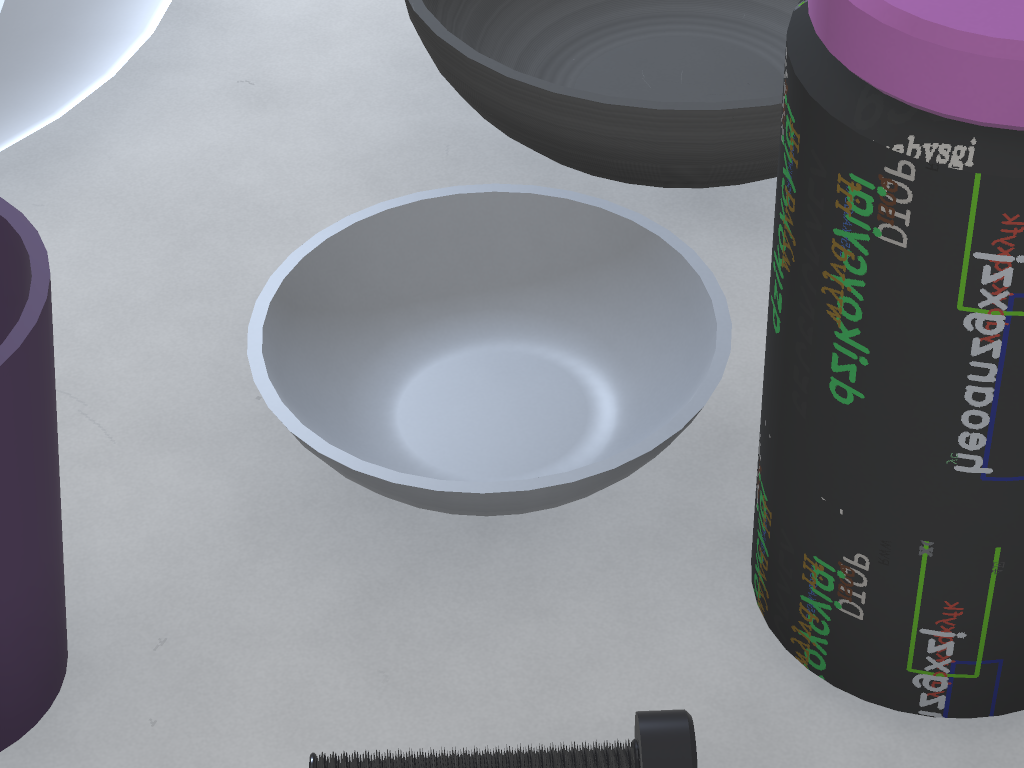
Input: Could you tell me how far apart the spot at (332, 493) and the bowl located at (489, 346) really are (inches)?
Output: ~2.1 inches
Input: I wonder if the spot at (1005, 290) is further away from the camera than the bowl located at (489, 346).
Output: No
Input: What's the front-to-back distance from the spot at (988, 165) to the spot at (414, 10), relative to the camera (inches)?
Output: ~7.4 inches
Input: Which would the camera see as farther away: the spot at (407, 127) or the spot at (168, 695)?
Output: The spot at (407, 127)
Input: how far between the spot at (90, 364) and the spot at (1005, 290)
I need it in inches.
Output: ~8.9 inches
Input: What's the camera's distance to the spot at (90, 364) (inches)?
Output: ~19.3 inches
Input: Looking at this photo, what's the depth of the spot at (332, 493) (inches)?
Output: ~18.0 inches
